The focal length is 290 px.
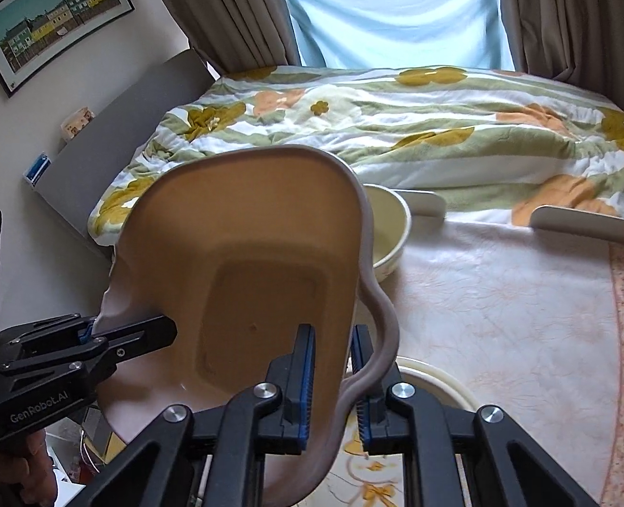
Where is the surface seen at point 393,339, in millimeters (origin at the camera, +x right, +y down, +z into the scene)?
(22, 23, 76)

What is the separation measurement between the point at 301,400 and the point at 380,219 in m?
0.254

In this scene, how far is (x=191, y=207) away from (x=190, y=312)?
0.068 m

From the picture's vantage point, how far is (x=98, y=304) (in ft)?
3.254

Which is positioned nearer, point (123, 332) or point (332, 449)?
point (332, 449)

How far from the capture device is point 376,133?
77.0 centimetres

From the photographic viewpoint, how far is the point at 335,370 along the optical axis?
0.429 feet

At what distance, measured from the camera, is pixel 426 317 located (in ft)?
0.846

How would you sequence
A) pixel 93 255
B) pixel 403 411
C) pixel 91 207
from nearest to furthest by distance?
pixel 403 411
pixel 91 207
pixel 93 255

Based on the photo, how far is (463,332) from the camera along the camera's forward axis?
236mm

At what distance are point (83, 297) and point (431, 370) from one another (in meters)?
1.283

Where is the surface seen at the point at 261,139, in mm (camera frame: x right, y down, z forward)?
(-177, -394, 951)

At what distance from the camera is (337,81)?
104.0 centimetres

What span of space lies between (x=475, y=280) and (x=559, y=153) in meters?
0.539

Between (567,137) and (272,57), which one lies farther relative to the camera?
(272,57)

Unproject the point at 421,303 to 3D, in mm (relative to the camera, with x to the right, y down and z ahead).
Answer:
(106, 49, 268)

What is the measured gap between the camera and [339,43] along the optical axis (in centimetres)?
119.2

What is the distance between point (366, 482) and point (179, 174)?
0.814ft

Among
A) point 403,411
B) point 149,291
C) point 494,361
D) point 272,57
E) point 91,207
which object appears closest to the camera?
point 403,411

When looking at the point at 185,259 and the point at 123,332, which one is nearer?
the point at 123,332

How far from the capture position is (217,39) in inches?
46.32

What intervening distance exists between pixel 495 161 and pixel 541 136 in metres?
0.150

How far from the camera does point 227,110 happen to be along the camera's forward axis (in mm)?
1104
